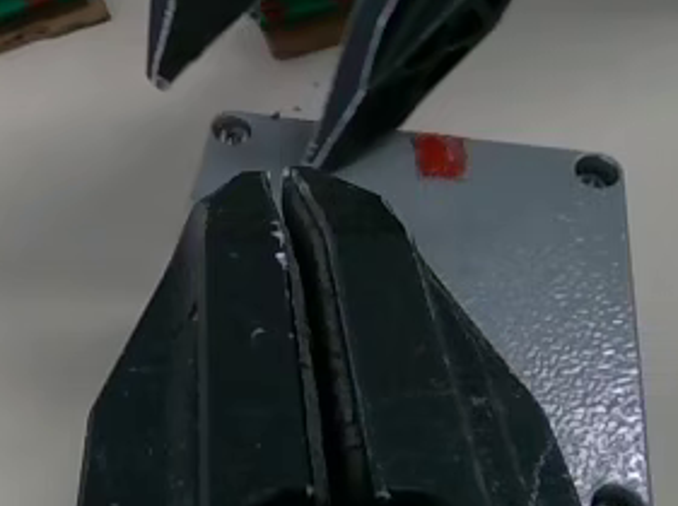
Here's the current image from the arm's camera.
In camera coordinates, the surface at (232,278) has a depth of 7.3 centimetres.
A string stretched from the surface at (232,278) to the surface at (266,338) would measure 0.7 centimetres.
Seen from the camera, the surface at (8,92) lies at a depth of 26.1 centimetres.
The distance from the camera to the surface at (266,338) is 6.9 centimetres.
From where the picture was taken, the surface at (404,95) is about 15.6 centimetres away.
